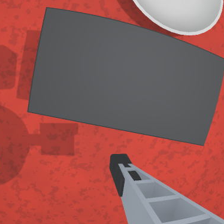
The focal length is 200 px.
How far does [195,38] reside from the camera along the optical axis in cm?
19.0

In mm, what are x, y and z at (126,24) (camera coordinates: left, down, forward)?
(-9, -47, 100)

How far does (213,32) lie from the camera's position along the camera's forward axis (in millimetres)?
192

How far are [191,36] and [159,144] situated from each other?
0.12 m

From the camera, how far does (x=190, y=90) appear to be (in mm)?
114

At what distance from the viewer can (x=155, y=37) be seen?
0.341 feet

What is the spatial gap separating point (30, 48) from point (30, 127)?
7.7 centimetres

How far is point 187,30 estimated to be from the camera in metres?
0.17

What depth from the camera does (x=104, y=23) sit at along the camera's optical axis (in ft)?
0.32

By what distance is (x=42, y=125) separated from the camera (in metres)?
0.18

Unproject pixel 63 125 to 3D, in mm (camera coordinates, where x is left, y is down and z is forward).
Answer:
(47, 12, 188)

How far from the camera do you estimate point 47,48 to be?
0.315 feet

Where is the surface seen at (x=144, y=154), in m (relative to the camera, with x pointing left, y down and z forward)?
(-0.036, 0.045, 0.209)

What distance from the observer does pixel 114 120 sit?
110 millimetres
